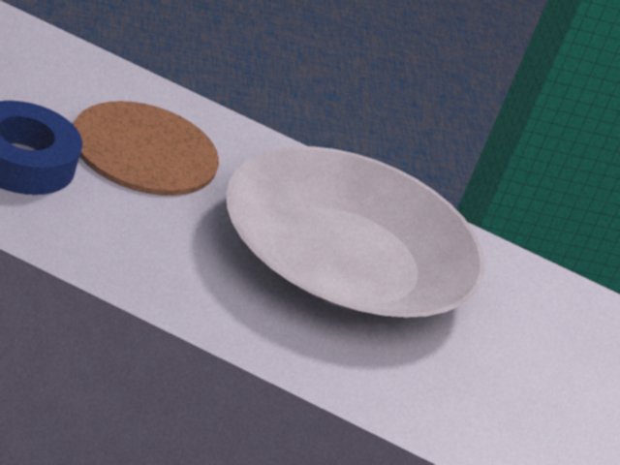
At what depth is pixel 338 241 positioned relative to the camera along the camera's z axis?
3.335 feet

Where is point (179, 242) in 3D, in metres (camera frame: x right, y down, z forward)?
(-0.072, 0.006, 0.976)

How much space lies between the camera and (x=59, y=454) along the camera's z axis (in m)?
0.98

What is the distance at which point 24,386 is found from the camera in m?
0.96

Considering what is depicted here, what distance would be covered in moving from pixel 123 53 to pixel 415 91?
0.59 meters

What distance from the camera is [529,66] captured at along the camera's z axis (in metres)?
2.30

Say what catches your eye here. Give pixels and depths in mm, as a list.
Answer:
- coaster [146,148]: 1033 mm

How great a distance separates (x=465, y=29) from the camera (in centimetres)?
370.2

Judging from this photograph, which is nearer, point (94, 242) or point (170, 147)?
point (94, 242)

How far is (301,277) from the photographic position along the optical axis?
38.49 inches

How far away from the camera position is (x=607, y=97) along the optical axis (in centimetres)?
224.9

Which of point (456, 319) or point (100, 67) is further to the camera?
point (100, 67)

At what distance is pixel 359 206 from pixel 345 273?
67 mm

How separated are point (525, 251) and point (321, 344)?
7.48 inches

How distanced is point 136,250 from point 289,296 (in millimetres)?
87

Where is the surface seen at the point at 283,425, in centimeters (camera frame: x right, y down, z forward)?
(-1.4, 10.0, 91.4)

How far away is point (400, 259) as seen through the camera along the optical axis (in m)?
1.02
